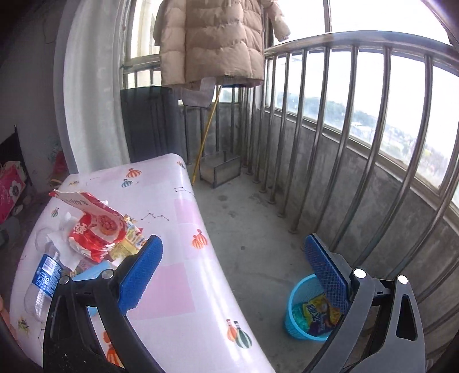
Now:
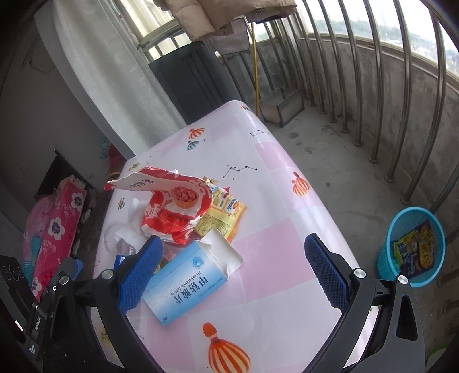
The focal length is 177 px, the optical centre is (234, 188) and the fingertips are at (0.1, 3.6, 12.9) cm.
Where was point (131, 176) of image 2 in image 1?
[73, 194]
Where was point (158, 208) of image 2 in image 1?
[85, 227]
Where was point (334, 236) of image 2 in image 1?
[219, 286]
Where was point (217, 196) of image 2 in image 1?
[131, 232]
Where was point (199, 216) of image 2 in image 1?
[114, 243]
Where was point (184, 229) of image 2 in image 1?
[101, 250]
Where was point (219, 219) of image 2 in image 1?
[129, 250]
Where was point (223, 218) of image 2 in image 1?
[132, 250]
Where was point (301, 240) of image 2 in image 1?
[189, 281]
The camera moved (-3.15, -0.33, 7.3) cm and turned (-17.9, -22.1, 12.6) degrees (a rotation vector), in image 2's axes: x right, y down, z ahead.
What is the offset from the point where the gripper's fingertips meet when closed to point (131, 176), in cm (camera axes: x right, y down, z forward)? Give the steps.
Same point in image 1: (73, 194)
Lens distortion: too large to triangulate
Depth ≈ 19.5 cm
Right of the camera ≈ -13.0 cm
Down from the camera ≈ -1.5 cm
Offset = (right, down, depth) - fingertips = (-13.0, -1.5, 19.5) - (0.1, 3.6, 12.9) = (-13.1, -5.1, 6.6) cm
Between the fingers? no
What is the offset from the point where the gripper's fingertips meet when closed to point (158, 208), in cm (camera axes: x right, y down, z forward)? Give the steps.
Same point in image 1: (85, 227)
Lens distortion: too large to triangulate
Depth ≈ 32.7 cm
Right of the camera ≈ -15.1 cm
Down from the camera ≈ 3.9 cm
Offset = (right, down, depth) - fingertips = (-15.1, 3.9, 32.7) - (0.1, 3.6, 12.9) = (-15.2, 0.3, 19.8) cm
Between the fingers? no
